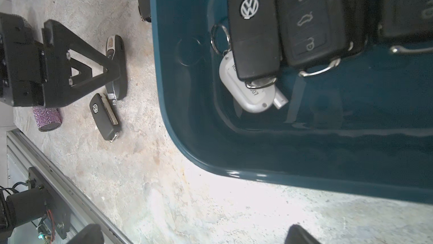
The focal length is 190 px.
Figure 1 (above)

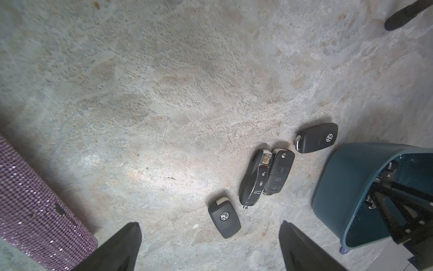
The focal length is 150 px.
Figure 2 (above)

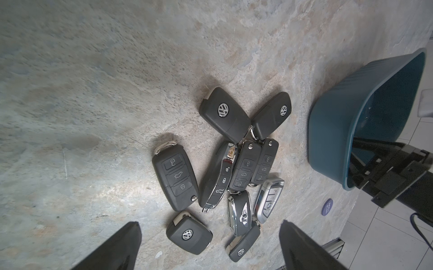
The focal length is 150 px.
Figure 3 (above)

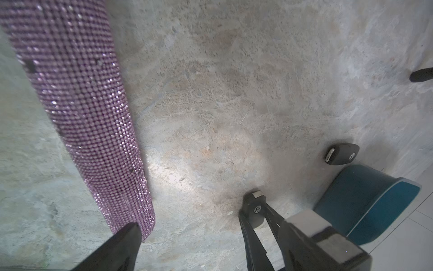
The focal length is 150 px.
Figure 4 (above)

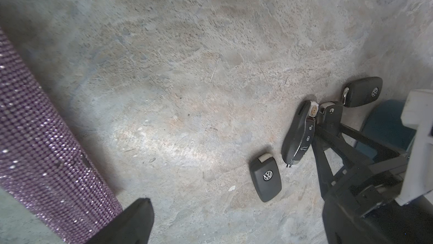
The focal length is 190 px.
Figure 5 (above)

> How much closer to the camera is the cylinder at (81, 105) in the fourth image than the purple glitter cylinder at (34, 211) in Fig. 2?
40 mm.
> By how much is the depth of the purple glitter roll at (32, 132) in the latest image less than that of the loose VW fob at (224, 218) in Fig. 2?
104 mm.
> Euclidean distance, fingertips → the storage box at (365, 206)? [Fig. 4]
Approx. 295 mm.
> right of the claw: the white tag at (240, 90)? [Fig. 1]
Yes.
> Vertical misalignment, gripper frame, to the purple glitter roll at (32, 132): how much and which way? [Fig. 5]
30 mm up.
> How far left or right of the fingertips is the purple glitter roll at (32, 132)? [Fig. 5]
109 mm left.
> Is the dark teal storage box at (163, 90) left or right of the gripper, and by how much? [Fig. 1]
23 mm left.
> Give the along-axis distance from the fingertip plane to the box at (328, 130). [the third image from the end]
Approx. 144 mm.
